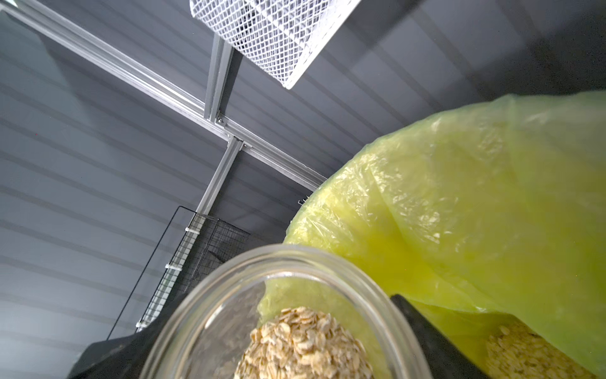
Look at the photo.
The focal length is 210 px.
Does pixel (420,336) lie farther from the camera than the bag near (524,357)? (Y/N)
N

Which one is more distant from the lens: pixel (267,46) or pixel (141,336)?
pixel (267,46)

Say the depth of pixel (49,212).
447 millimeters

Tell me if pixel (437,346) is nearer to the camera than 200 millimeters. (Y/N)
Y

